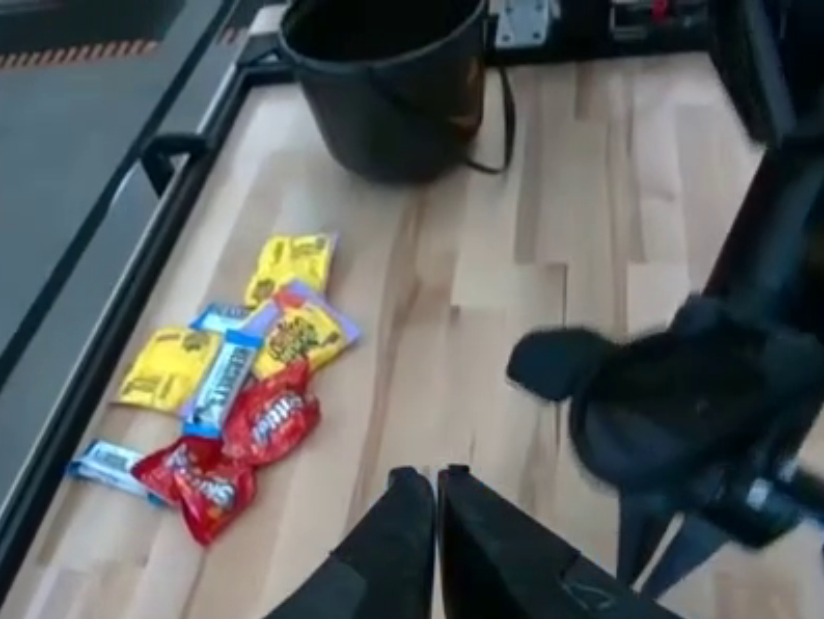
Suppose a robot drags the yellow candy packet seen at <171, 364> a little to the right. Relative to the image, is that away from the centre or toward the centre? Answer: Toward the centre
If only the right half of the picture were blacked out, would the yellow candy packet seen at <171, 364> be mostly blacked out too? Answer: No
